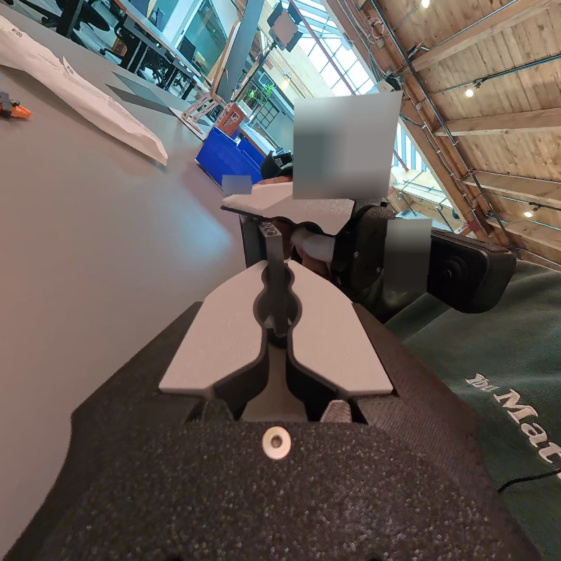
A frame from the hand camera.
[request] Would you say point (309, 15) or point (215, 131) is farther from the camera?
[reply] point (309, 15)
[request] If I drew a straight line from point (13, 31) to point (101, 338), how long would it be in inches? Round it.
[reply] 21
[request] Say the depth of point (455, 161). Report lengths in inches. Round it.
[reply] 183
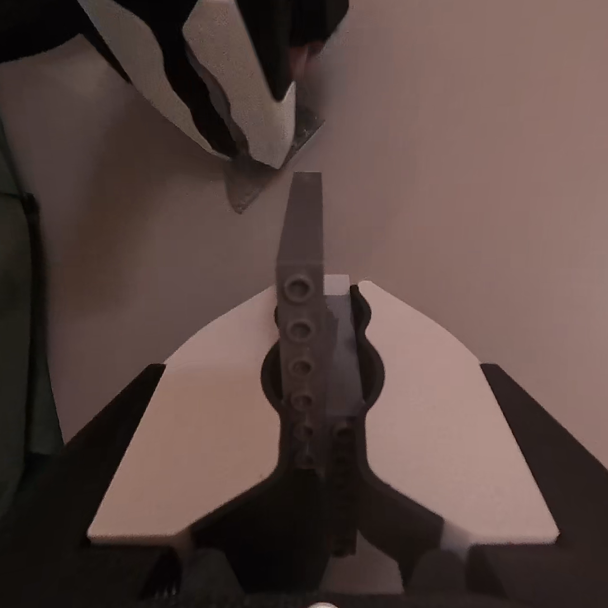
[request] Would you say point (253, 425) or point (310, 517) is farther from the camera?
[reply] point (310, 517)
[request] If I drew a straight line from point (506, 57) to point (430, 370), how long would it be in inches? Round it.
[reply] 7
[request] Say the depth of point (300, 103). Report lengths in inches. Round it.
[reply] 9
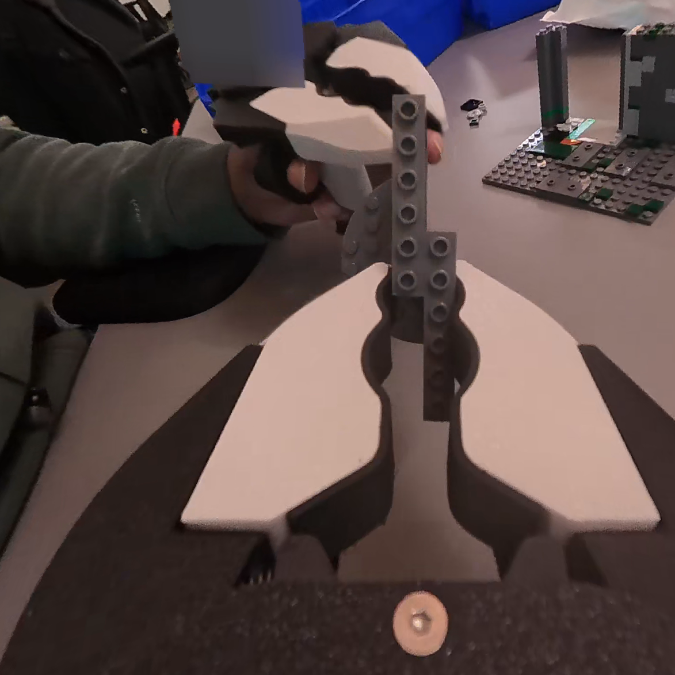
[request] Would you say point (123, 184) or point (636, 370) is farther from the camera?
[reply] point (123, 184)
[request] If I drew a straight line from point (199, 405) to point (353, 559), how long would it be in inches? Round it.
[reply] 5
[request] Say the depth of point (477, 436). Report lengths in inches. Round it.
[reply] 3
